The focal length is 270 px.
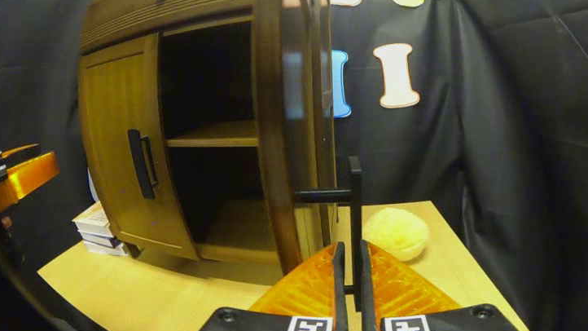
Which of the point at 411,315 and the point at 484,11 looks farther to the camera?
the point at 484,11

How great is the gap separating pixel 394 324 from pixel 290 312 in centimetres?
3.7

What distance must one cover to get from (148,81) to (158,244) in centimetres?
38.9

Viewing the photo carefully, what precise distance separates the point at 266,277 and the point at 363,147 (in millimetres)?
741

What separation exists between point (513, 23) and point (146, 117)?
96.6 cm

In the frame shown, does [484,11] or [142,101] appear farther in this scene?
[484,11]

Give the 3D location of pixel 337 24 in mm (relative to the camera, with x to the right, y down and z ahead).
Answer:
(166, -695, 982)

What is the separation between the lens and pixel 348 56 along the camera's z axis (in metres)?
1.00

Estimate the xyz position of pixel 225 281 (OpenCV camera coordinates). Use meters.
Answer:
(-0.182, 0.327, 0.582)

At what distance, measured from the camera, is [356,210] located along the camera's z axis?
13.7 cm

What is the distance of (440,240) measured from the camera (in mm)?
612

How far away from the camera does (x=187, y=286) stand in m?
0.56

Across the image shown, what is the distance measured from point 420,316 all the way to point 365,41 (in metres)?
1.15

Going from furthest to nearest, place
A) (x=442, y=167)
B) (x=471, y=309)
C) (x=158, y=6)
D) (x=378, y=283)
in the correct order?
(x=442, y=167) → (x=158, y=6) → (x=378, y=283) → (x=471, y=309)

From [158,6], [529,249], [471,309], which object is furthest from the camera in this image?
[529,249]

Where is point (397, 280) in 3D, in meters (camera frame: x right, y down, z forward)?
(0.041, 0.057, 0.097)

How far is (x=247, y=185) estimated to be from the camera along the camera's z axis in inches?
35.77

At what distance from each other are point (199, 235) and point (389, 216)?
0.45 meters

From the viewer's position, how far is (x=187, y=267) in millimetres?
635

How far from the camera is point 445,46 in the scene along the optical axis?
34.54 inches

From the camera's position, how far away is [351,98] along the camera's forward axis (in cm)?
104.6

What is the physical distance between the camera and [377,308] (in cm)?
7.9

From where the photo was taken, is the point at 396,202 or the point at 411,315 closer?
the point at 411,315
